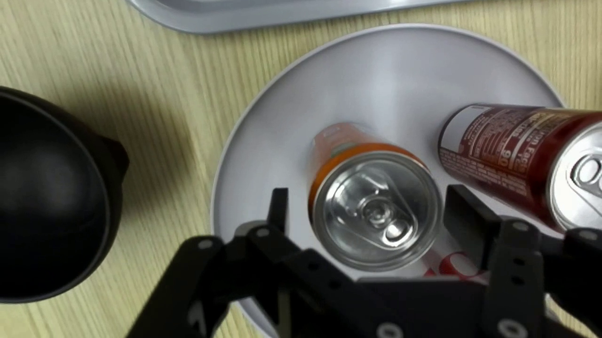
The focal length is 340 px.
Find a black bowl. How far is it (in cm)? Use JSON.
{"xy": [51, 196], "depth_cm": 23.0}
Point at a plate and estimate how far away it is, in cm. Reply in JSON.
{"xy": [409, 70], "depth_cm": 22.6}
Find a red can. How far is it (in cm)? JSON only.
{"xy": [508, 145], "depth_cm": 16.7}
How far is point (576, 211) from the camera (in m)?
0.145
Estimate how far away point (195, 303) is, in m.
0.089
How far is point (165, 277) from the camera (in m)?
0.094
